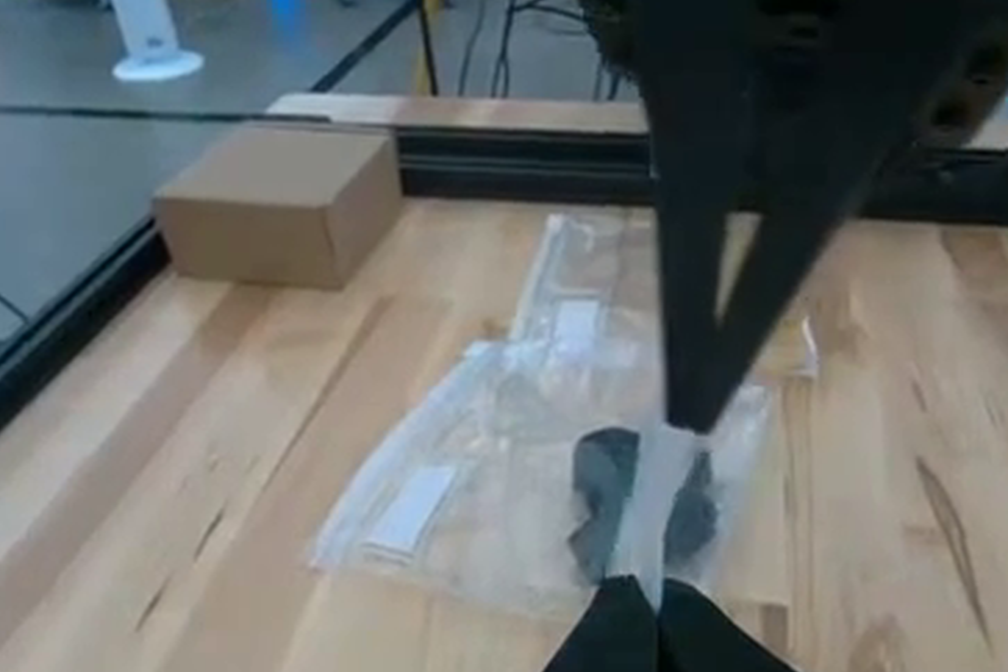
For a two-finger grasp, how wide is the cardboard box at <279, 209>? 5.4 inches.
